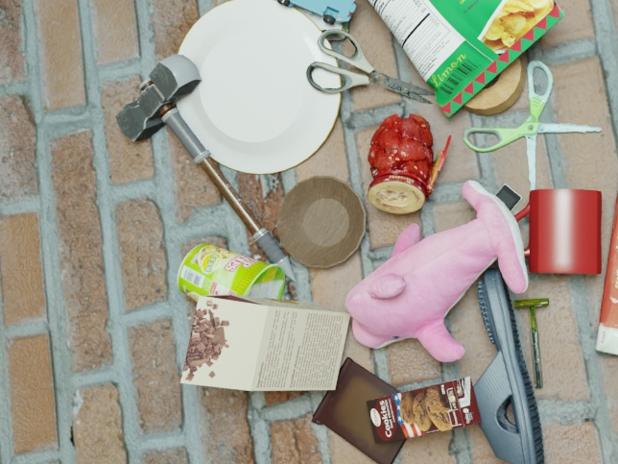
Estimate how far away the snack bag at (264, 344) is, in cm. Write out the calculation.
Edge pixels: (189, 337), (343, 354)
Actual size across the line of sight ~ 18.0 cm
Apparent size = sqrt((343 - 189)**2 + (354 - 337)**2) = 155 px
Focal length ~ 880 px
Distance = focal length * actual size / apparent size = 880 * 18.0 / 155 = 102.2 cm
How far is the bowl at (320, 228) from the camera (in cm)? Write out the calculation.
Edge pixels: (320, 176), (320, 269)
Actual size across the line of sight ~ 11.8 cm
Apparent size = 269 - 176 = 93 px
Distance = focal length * actual size / apparent size = 880 * 11.8 / 93 = 111.7 cm
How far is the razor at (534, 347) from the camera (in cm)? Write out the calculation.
Edge pixels: (537, 298), (537, 388)
Actual size across the line of sight ~ 10.8 cm
Apparent size = 388 - 298 = 90 px
Distance = focal length * actual size / apparent size = 880 * 10.8 / 90 = 105.6 cm
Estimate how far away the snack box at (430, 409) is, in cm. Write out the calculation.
Edge pixels: (371, 424), (477, 400)
Actual size across the line of sight ~ 12.5 cm
Apparent size = sqrt((477 - 371)**2 + (424 - 400)**2) = 109 px
Distance = focal length * actual size / apparent size = 880 * 12.5 / 109 = 100.9 cm
